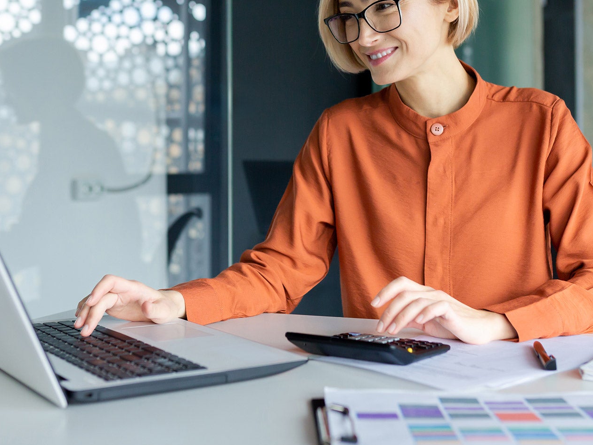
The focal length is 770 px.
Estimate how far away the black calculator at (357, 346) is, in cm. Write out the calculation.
Opposite edges: (285, 334), (447, 351)
Real size ≈ 20.9 cm
Size in pixels = √((447 − 285)² + (351 − 334)²) = 163 px
Distance from the camera = focal length × real size ÷ size in pixels = 770 × 20.9 ÷ 163 = 98.7 cm
